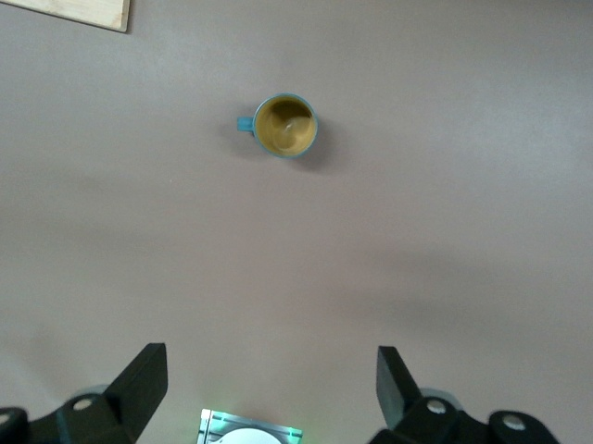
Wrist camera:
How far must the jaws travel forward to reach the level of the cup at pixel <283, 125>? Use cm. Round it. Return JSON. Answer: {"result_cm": 40}
